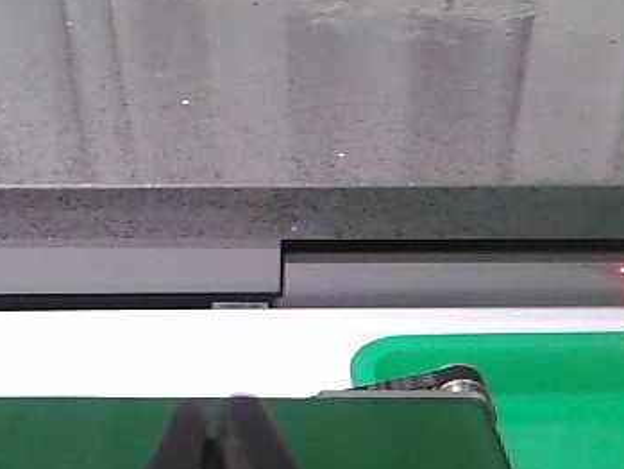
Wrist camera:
The distance between the lens and the spot at (x=404, y=6) is 101.9 centimeters.
The spot at (x=101, y=319) is at a depth of 58.7 centimeters.
Measured in 3D, the distance from the spot at (x=138, y=199) to the spot at (x=455, y=56) is 39.5 centimeters.
As for the spot at (x=455, y=56) and the spot at (x=483, y=337), the farther away is the spot at (x=455, y=56).
The distance between the lens and the spot at (x=369, y=328) is 59.1 centimeters.
